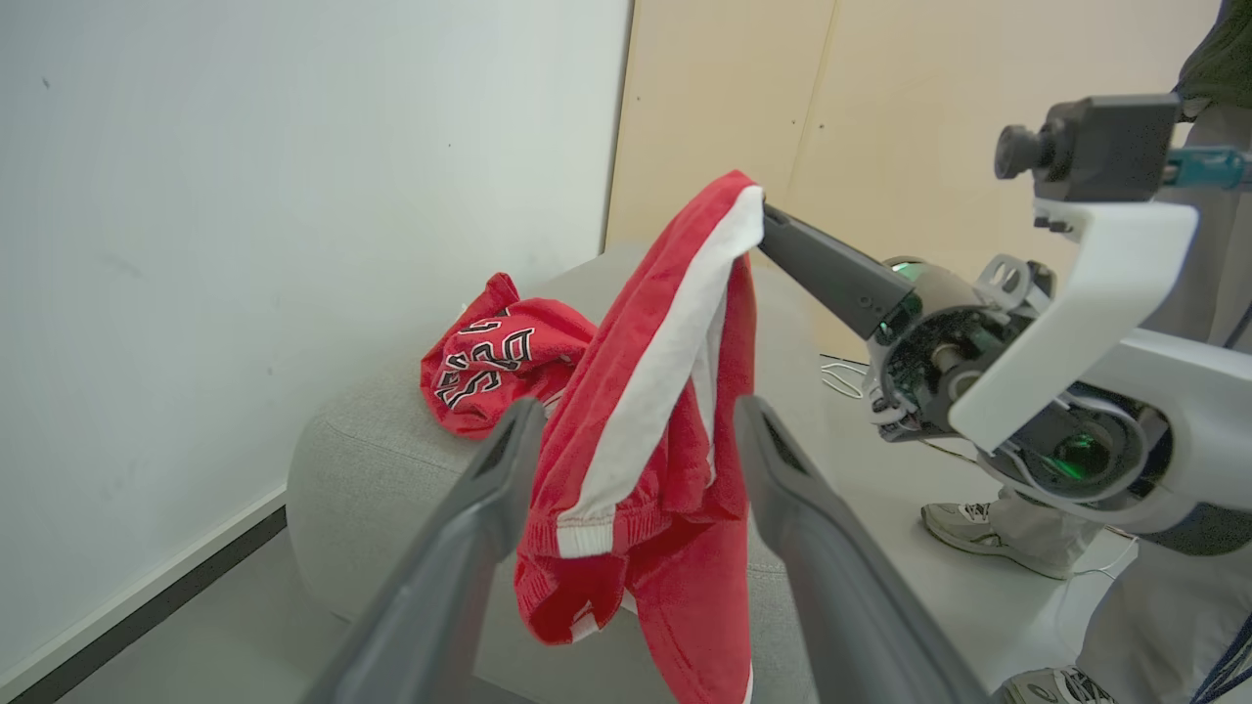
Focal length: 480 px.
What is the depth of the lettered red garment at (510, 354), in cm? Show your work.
True span ≈ 15.3 cm
Edge pixels: (448, 429), (556, 301)
Span in the image = √((556 - 448)² + (429 - 301)²) = 167 px
Depth = focal length · true span / span in the image = 480 · 15.3 / 167 = 44.0 cm
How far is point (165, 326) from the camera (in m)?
0.504
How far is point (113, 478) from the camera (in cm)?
48.8
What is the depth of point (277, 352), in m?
0.647
